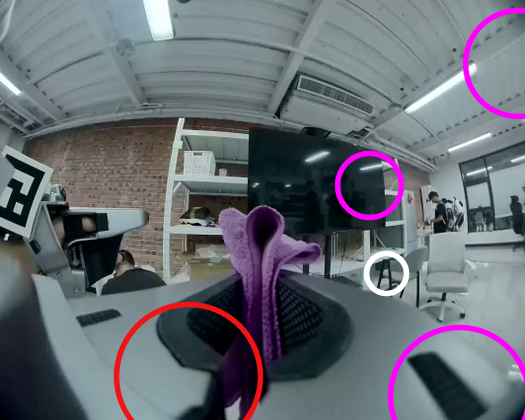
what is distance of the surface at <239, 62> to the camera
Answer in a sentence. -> The distance from the camera to the surface at <239, 62> is 1.25 meters.
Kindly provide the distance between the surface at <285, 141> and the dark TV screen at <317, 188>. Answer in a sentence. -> Measured point to point, the surface at <285, 141> and the dark TV screen at <317, 188> are 0.38 meters apart.
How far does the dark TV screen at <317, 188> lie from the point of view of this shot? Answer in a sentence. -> Relative to the camera, the dark TV screen at <317, 188> sits at a depth of 0.96 meters.
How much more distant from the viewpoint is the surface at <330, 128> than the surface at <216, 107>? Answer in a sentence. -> The surface at <330, 128> is more remote from the camera than the surface at <216, 107> by 0.31 meters.
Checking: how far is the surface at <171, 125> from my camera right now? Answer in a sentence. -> The distance between the lens and the surface at <171, 125> is 1.67 meters.
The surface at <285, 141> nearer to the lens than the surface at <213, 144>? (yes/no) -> Yes
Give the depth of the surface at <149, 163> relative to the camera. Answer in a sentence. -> The z-distance from the camera to the surface at <149, 163> is 1.58 meters.
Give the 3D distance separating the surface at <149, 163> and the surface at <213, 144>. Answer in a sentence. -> In the real scene, the surface at <149, 163> and the surface at <213, 144> are separated by 1.00 meters, point to point.
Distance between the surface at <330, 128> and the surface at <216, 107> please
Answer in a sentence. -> The surface at <216, 107> lies at a distance from the surface at <330, 128> of about 1.75 meters.
